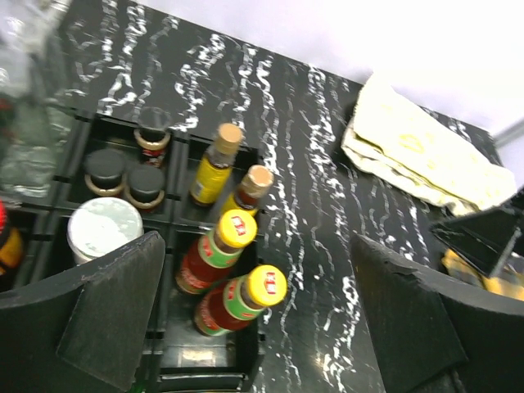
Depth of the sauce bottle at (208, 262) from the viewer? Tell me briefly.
Roughly 31.7 centimeters from the viewpoint.
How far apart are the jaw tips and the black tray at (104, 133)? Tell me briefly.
Estimated at 39.9 centimeters.
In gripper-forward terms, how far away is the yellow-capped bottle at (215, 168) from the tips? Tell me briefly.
20.6 centimeters more.
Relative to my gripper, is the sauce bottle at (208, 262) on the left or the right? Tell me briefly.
The sauce bottle at (208, 262)? left.
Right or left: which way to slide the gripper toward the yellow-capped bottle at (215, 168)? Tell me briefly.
Pretty sure it's left.
